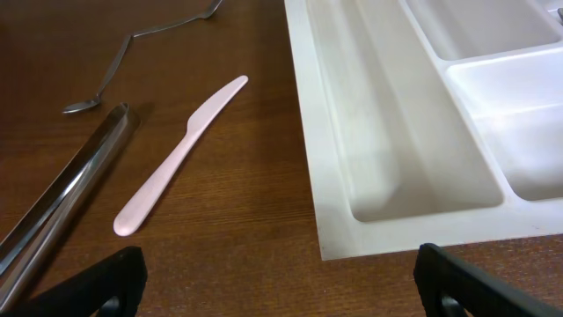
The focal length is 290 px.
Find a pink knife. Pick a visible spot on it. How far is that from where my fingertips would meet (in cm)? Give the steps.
Where the fingertips would meet: pixel (279, 260), depth ~ 9.5 cm
Pink knife: pixel (127, 221), depth ~ 21.5 cm
Ahead = object depth - fingertip depth = 21.5 - 9.5 = 12.0 cm
Right of the fingertips ~ -11.6 cm
Down from the fingertips ~ 1.3 cm
Total distance = sqrt(ahead**2 + right**2 + down**2) = sqrt(12.0**2 + (-11.6)**2 + 1.3**2) = 16.7 cm
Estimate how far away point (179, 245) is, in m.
0.203
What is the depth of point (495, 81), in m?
0.192
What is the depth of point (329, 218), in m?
0.153
